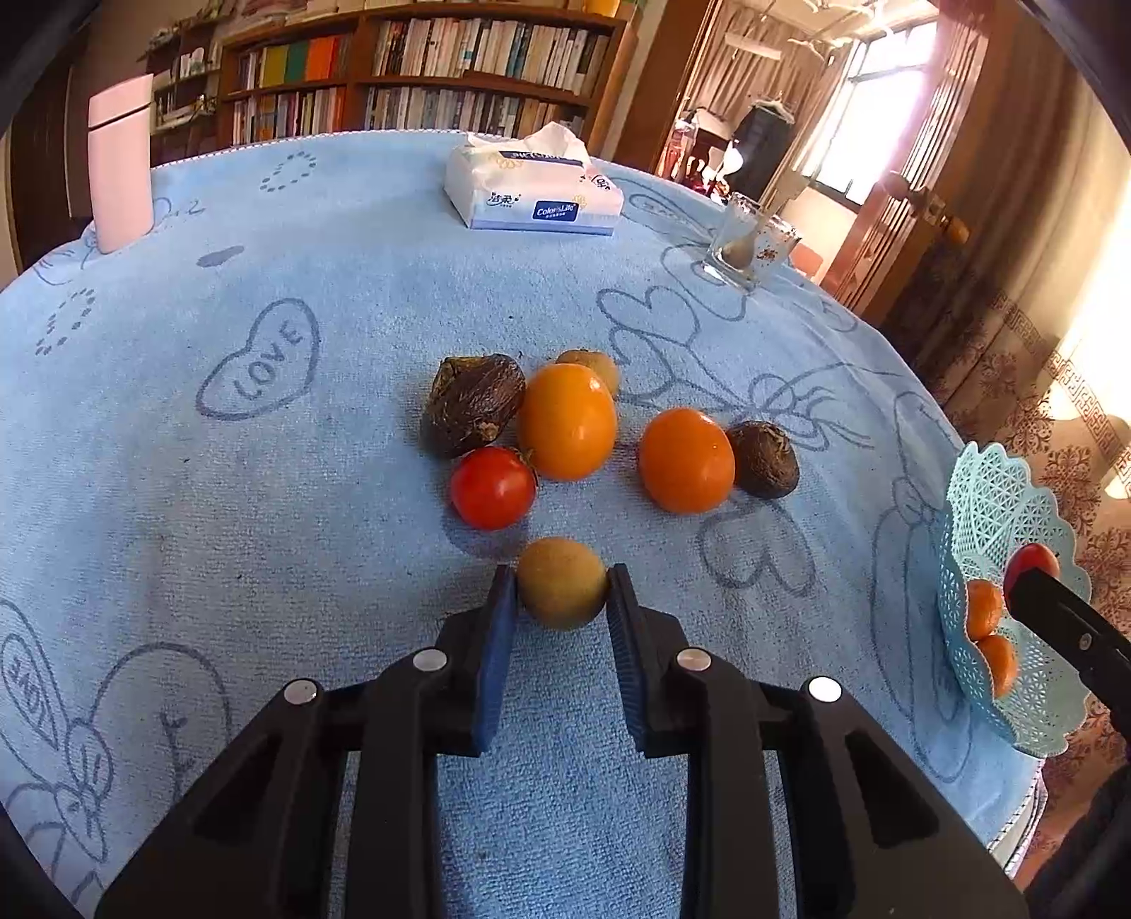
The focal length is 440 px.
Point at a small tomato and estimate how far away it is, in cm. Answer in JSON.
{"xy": [493, 488], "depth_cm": 13.2}
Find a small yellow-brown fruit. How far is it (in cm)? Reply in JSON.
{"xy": [563, 582], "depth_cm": 11.2}
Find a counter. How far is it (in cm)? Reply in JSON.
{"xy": [213, 495], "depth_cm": 11.7}
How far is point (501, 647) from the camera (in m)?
0.09
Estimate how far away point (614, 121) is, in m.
1.02
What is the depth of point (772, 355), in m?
0.27
